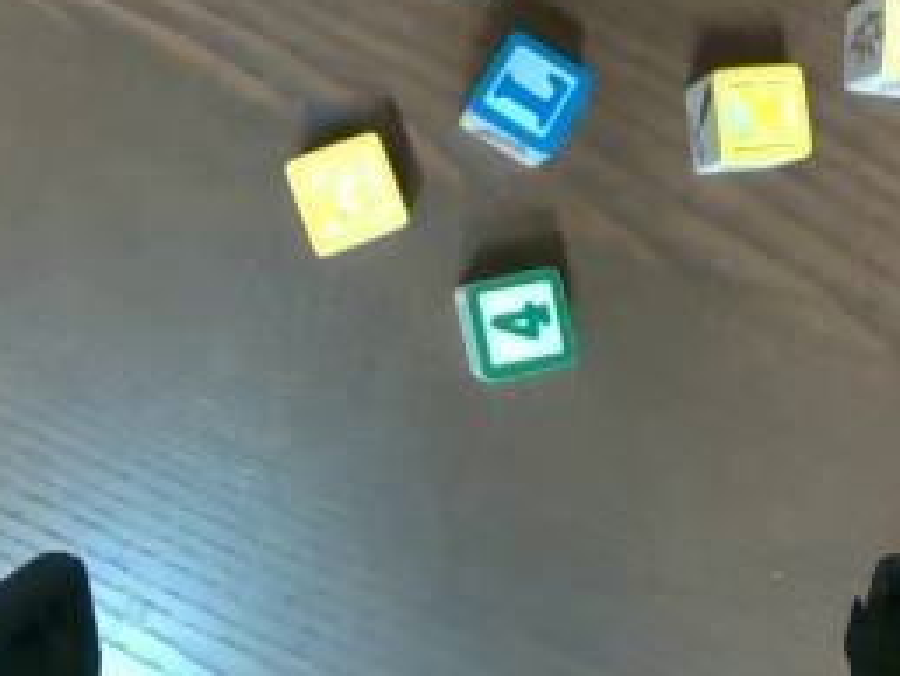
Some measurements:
Report the depth value at the yellow cube near <344, 187>. Use a full sentence.
The camera is separated from the yellow cube near <344, 187> by 0.346 m.
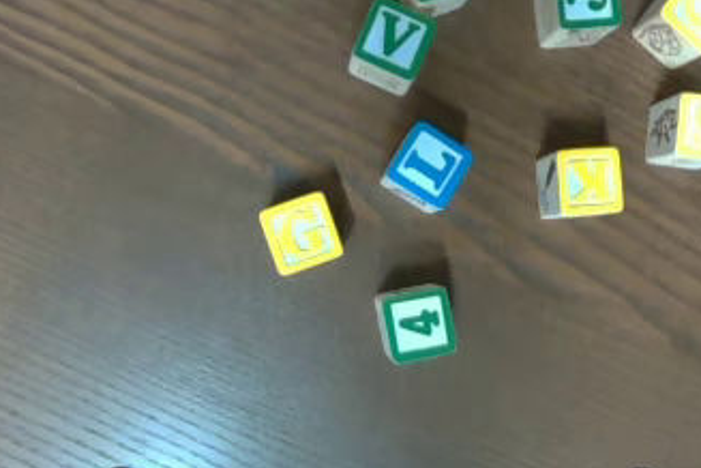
Report the depth value at the yellow cube near <299, 232>. Use a full sentence.
The camera is separated from the yellow cube near <299, 232> by 0.308 m.
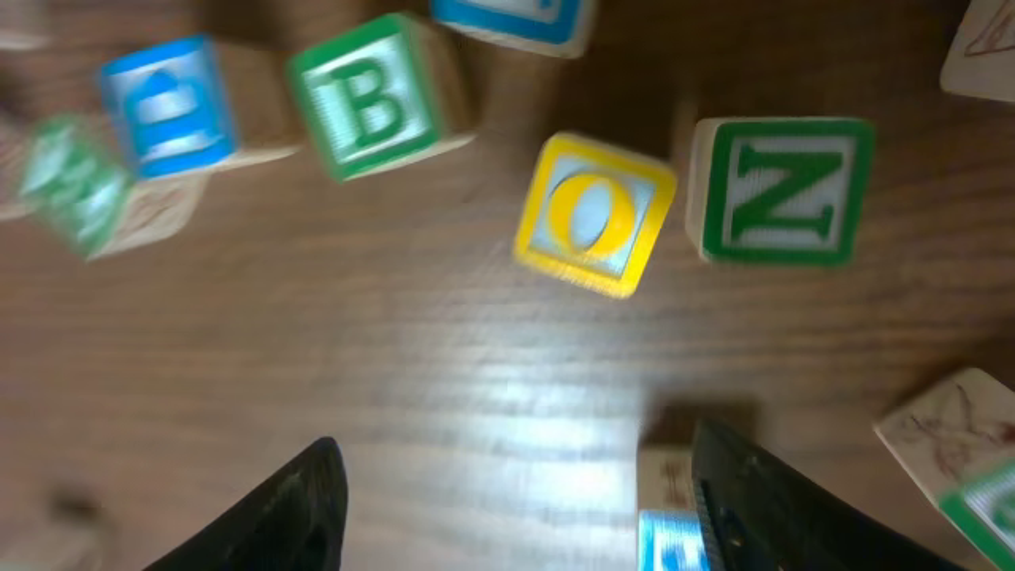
Report the depth value at the yellow cube near <605, 189>. Use a full sentence.
The camera is separated from the yellow cube near <605, 189> by 0.113 m.
